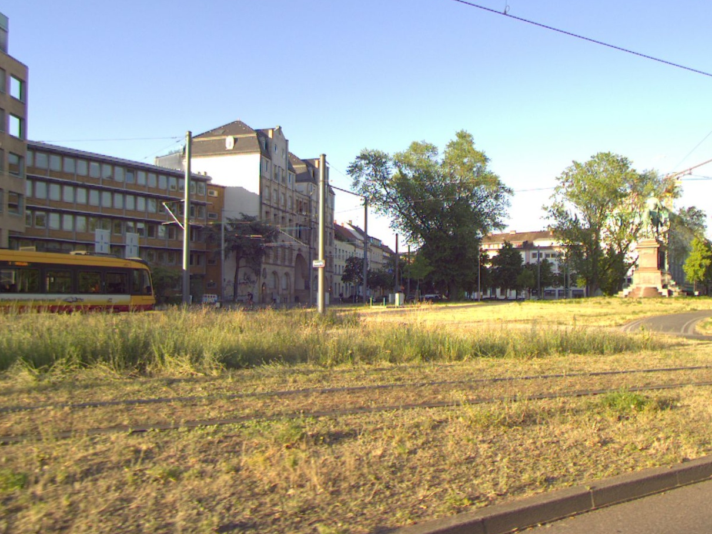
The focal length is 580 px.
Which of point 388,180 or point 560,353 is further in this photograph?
point 388,180

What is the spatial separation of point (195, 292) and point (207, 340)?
200ft

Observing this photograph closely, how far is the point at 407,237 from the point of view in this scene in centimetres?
7460

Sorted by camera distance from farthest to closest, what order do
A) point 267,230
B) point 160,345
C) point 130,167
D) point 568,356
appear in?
point 267,230
point 130,167
point 568,356
point 160,345

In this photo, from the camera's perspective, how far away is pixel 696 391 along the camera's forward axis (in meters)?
7.94

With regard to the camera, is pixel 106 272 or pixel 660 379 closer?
pixel 660 379

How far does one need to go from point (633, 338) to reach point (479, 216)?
215 ft

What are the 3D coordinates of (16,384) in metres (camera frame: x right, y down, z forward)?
(-4.46, 1.47, 7.33)

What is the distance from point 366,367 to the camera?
10.2 meters

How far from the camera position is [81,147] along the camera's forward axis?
64.1 m

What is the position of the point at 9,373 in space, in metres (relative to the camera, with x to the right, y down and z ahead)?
(-4.88, 1.43, 7.87)

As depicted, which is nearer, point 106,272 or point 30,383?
point 30,383

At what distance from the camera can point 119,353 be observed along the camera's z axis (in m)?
9.05

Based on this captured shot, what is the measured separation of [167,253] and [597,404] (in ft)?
249

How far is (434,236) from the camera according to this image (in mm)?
73287

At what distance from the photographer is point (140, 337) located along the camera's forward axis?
30.7 ft

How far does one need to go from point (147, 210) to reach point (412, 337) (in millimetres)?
64145

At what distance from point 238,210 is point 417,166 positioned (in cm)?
2437

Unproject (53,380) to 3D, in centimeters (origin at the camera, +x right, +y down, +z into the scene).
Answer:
(-413, 150, 767)

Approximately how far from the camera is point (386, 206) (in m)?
72.1

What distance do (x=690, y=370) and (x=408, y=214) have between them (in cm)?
6259

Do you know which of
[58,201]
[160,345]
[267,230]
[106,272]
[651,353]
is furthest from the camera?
[267,230]

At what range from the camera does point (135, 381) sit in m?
7.91
